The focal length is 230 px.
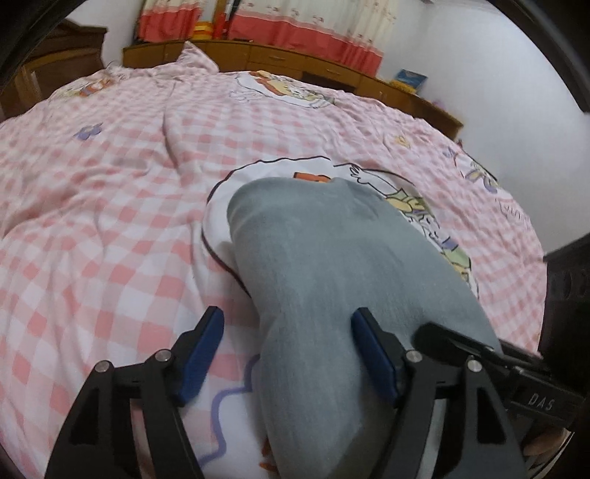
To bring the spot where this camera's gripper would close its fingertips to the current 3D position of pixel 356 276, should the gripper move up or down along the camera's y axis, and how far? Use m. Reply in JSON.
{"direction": "up", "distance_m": 0.022}

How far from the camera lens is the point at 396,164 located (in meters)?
0.356

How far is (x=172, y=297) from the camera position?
0.118m

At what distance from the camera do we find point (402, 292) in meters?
0.111

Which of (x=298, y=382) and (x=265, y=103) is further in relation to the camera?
(x=265, y=103)

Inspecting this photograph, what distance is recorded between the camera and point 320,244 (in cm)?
11.4

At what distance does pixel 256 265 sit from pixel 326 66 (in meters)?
2.336

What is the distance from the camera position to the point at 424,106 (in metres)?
1.561

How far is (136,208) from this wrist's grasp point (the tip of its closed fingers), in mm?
161

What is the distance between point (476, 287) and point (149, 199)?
37.4 centimetres

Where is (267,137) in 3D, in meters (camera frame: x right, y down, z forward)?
(-0.026, -0.163, 0.296)

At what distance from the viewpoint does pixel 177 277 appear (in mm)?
130

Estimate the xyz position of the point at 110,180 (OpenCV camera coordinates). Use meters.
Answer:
(-0.194, -0.079, 0.186)

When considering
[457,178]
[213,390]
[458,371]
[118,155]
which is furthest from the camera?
[457,178]

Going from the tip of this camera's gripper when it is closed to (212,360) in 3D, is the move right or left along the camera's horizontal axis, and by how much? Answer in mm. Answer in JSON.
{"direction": "left", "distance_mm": 34}

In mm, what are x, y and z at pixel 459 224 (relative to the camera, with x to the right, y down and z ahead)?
(294, -46, 297)

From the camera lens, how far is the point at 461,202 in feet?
1.137

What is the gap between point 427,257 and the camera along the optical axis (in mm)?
135

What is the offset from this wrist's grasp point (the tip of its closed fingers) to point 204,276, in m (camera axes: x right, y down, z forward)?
(-0.049, -0.020, 0.001)

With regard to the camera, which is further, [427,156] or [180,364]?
[427,156]

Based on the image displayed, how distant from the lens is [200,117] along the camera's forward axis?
0.283 m

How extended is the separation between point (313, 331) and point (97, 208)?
0.219 metres

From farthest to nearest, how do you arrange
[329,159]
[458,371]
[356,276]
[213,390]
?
[329,159] → [356,276] → [213,390] → [458,371]

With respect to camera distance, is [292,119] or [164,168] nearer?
[164,168]

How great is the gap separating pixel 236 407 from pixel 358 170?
0.321 metres

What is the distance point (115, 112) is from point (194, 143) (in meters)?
0.211

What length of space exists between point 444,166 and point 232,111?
1.902 ft
